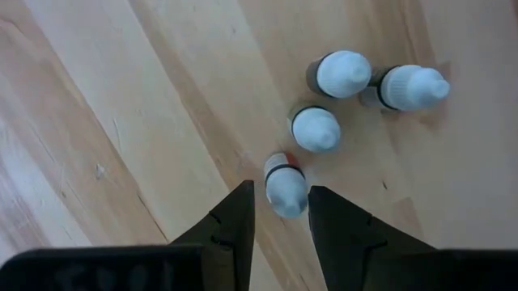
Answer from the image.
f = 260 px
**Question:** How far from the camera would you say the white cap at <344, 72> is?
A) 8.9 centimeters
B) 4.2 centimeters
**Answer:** A)

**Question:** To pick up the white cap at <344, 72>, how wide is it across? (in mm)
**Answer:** 16 millimeters

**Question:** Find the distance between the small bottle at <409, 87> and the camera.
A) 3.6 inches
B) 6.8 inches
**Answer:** A)

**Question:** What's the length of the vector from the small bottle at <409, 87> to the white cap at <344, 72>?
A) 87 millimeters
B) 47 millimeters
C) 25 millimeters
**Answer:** C)

